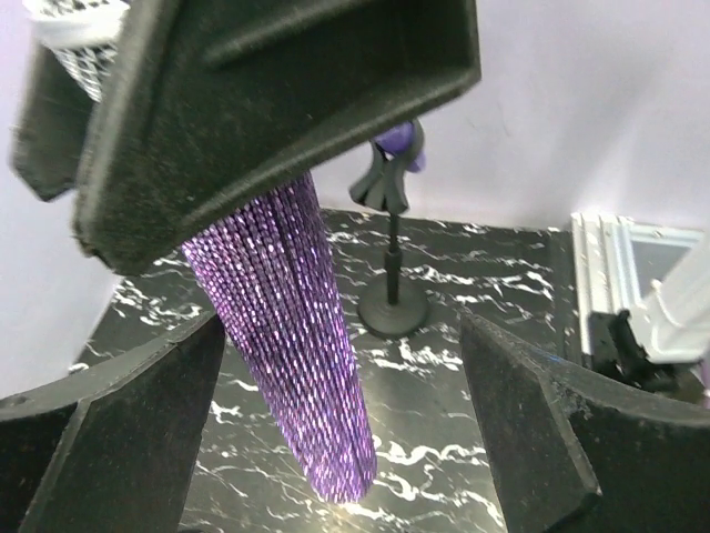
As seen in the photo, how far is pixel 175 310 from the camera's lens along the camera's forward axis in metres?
0.705

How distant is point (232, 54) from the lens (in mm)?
69

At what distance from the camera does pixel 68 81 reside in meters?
0.103

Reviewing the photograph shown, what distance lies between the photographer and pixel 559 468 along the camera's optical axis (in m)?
0.083

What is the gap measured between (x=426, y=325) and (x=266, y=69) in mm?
606

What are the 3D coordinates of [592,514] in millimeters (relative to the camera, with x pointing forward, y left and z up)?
(74, -43, -42)

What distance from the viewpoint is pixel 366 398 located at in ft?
1.965

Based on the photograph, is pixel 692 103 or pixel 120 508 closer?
pixel 120 508

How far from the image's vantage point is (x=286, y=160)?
0.265ft

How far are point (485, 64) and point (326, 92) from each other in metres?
0.559

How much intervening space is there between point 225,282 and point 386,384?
1.701ft

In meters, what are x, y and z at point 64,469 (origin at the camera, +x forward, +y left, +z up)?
(0.067, 0.044, -0.031)

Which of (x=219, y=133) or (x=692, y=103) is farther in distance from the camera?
(x=692, y=103)

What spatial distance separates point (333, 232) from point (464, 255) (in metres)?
0.228

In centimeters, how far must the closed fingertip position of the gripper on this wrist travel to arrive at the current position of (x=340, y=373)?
2.0

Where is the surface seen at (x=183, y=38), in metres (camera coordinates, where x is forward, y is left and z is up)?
(0.064, 0.024, 0.034)

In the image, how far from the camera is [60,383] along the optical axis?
0.084 metres

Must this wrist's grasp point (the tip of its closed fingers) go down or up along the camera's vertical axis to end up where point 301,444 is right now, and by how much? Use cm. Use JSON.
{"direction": "down", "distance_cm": 5.1}

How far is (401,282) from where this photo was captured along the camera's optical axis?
26.85 inches

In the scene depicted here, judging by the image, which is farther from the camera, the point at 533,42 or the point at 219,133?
the point at 533,42

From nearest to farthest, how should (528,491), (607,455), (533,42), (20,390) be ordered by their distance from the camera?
(607,455), (528,491), (533,42), (20,390)

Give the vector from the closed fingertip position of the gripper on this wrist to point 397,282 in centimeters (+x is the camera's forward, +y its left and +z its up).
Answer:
(46.1, -7.3, 0.1)

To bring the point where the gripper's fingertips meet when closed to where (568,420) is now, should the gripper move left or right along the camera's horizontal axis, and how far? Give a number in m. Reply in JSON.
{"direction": "right", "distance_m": 0.043}

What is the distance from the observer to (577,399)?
0.256 ft

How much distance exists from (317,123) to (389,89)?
0.018 m

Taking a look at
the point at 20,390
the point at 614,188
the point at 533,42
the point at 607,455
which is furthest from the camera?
the point at 614,188

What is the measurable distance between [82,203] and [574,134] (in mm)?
684
